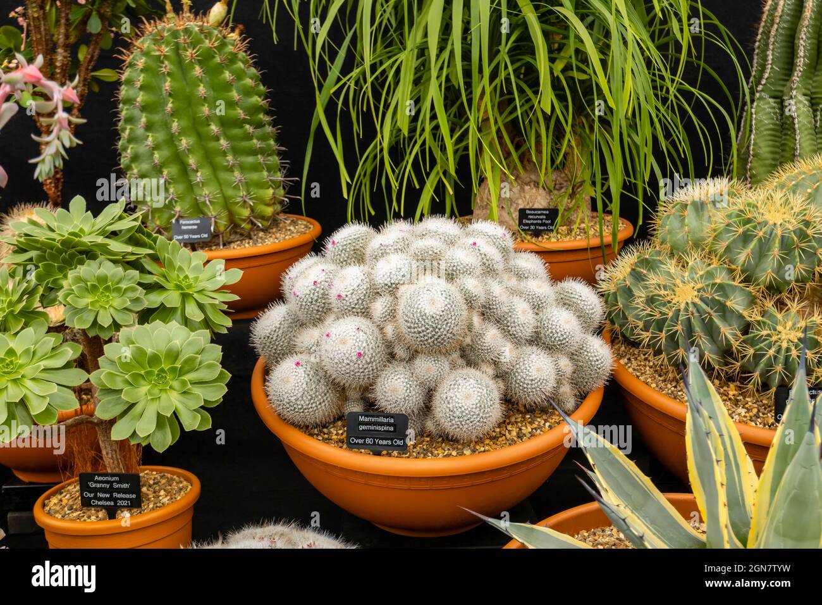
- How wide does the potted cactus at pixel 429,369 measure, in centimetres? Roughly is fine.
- 52 cm
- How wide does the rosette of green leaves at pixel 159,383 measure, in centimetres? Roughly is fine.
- 17 cm
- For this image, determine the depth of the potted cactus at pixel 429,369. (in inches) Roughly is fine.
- 61 in
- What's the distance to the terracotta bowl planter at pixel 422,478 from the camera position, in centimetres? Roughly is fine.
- 149 cm
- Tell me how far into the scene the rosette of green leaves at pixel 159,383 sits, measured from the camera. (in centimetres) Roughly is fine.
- 136 cm
